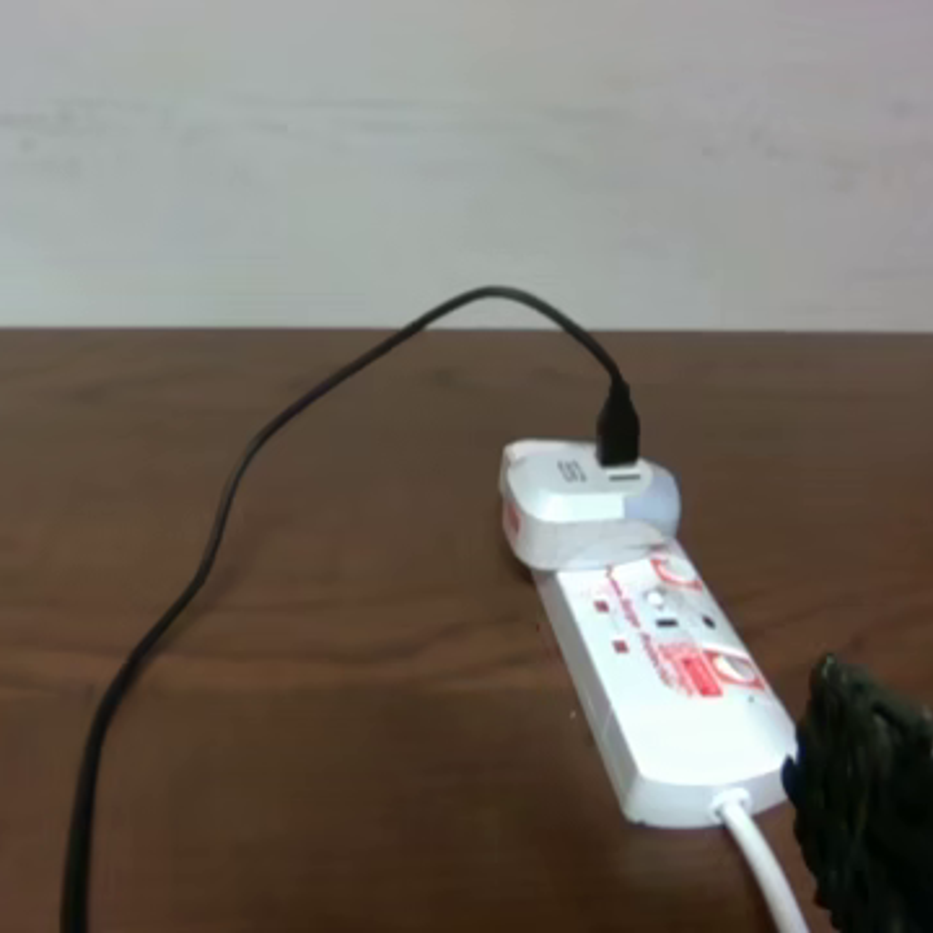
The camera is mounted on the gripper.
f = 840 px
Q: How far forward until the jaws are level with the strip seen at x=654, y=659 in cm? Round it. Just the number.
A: 17
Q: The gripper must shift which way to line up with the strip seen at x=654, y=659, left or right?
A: right
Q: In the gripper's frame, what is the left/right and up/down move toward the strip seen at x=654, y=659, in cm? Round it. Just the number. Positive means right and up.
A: (10, -12)
